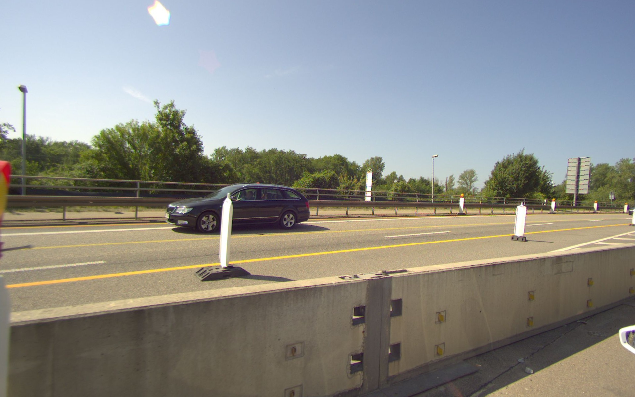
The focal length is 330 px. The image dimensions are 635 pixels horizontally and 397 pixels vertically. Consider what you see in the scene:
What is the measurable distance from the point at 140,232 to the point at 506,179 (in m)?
41.8

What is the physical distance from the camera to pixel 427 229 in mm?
12878

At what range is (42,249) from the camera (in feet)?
21.8

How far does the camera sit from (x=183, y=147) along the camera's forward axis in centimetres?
1631

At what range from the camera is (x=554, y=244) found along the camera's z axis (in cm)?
1074

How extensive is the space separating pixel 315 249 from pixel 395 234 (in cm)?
428

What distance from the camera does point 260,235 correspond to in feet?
31.5

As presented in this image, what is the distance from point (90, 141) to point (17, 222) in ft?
19.7

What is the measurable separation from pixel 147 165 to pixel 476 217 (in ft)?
61.2

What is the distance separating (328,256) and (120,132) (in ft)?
42.5

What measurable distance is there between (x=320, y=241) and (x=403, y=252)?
225cm

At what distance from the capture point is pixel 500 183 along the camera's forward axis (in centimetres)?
3926

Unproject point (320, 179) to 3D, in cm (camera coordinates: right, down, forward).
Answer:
(3, -143, 2235)

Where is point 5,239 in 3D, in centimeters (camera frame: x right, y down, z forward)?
(-726, 85, 751)

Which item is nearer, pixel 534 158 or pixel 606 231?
pixel 606 231

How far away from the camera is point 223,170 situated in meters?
18.2

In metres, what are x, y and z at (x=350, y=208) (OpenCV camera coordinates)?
(1.91, 0.46, 20.71)

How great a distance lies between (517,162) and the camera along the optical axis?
39316 millimetres

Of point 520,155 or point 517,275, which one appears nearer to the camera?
point 517,275

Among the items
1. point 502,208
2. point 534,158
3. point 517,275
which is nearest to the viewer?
point 517,275

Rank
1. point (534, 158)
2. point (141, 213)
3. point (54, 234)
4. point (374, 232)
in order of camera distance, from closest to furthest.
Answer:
1. point (54, 234)
2. point (374, 232)
3. point (141, 213)
4. point (534, 158)

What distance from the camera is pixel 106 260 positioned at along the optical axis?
600cm

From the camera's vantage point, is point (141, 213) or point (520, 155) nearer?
point (141, 213)
